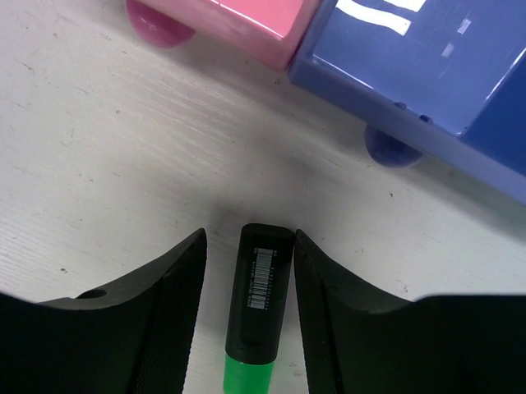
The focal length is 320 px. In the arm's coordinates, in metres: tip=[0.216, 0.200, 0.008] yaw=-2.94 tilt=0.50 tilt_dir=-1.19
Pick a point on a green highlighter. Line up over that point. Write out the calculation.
Green highlighter: at (265, 245)
Going straight down, the gripper lands at: (249, 237)
Offset right in the image ≈ 0.008 m
Offset up in the image ≈ 0.000 m
Image right, in the arm's axes = (cos(yaw), sin(yaw)) = (cos(-2.94), sin(-2.94)) = (-0.980, -0.200)
Image up, in the arm's axes = (-sin(yaw), cos(yaw)) = (0.200, -0.980)
Move = offset right · image right + offset up · image up = 0.008 · (-0.980, -0.200) + 0.000 · (0.200, -0.980) = (-0.008, -0.002) m
Target = tip + move = (0.216, 0.200) + (-0.008, -0.002) = (0.208, 0.198) m
Length of the move = √((-0.008)² + (-0.002)²) = 0.008 m
Lined up before the move (within 0.02 m)? 0.008 < 0.02, so yes
